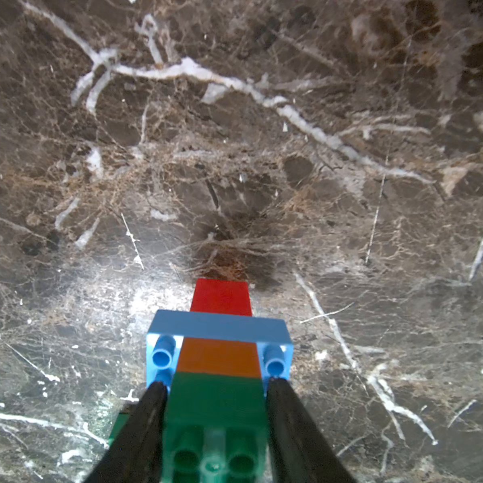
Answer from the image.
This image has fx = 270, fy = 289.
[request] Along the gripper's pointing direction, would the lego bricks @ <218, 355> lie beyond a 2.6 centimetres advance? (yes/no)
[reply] no
